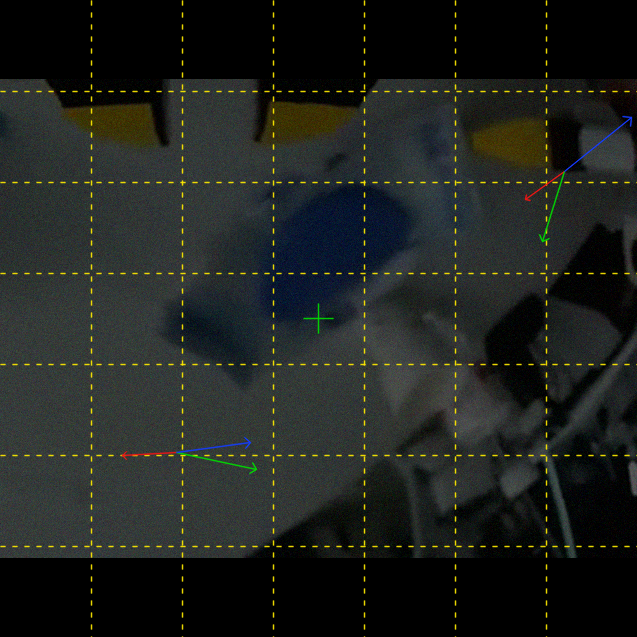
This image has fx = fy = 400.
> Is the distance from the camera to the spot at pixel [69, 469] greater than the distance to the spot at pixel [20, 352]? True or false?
True
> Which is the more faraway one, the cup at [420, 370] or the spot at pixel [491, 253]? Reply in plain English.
Looks like the spot at pixel [491, 253].
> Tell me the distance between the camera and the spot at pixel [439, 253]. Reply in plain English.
It's about 31.2 cm away.
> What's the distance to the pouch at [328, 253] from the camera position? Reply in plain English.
The depth is 24.1 cm.
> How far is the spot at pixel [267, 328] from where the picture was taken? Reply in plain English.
Around 26.1 cm.
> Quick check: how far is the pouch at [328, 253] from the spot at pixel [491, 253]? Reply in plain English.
I'd say 19.0 cm.
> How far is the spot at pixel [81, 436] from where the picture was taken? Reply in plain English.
It's roughly 26.9 cm from the lens.
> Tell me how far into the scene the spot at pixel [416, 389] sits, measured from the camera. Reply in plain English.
Around 30.1 cm.
